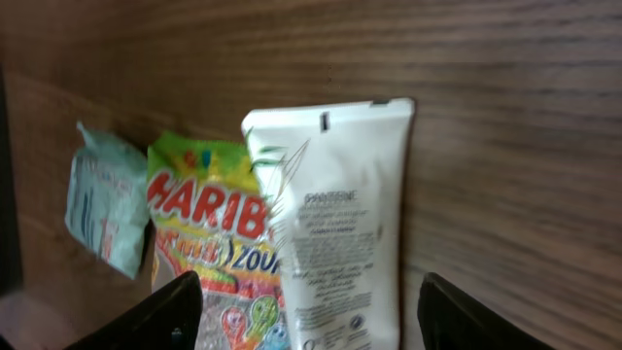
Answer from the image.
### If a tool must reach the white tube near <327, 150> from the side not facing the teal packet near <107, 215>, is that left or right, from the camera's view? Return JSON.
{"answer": "right"}

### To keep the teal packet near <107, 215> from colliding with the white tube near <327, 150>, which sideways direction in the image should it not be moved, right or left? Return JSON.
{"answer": "right"}

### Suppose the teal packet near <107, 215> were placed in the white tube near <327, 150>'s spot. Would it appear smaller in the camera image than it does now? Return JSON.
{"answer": "no"}

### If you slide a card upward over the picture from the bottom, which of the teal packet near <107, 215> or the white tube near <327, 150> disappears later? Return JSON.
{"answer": "the white tube"}

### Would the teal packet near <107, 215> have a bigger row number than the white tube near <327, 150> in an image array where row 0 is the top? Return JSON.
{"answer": "yes"}

